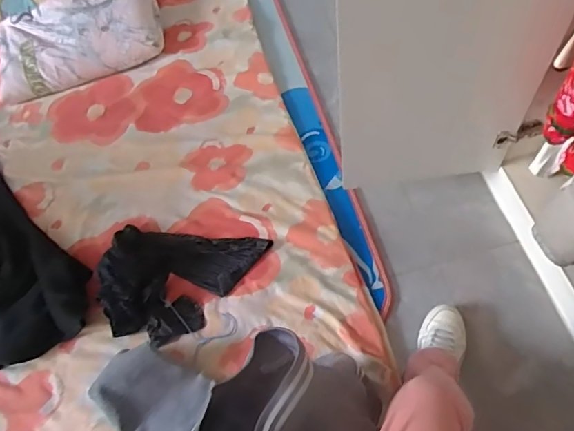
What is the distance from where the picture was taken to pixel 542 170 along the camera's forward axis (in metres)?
1.123

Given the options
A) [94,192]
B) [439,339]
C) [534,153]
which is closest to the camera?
[439,339]

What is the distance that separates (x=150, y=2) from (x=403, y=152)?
1.180m

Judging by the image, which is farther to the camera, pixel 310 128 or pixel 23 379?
pixel 310 128

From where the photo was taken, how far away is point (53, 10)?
1.685 metres

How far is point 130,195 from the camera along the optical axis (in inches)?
54.73

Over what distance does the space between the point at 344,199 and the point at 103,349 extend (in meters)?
0.749

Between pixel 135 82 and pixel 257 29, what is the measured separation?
48.2cm

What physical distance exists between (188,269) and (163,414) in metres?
0.364

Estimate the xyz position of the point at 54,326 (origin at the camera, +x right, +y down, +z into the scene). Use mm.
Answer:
(-604, 287, 1182)

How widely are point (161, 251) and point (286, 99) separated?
654mm

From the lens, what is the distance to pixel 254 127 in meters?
1.457

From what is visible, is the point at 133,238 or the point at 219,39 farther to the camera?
the point at 219,39

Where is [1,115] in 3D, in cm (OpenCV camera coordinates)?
(-103.5, -36.1, 164.6)

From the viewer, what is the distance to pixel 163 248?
124.3 centimetres

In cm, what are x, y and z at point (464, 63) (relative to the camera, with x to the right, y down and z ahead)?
(35.6, -30.4, 93.2)

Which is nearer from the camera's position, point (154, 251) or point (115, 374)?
point (115, 374)

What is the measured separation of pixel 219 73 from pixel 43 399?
3.661 ft

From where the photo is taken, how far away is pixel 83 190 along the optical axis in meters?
1.440

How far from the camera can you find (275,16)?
172.0 cm

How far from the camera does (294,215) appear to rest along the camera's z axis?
4.206ft

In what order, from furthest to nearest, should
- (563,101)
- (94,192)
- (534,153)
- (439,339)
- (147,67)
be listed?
(147,67), (94,192), (534,153), (439,339), (563,101)

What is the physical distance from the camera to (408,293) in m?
1.162
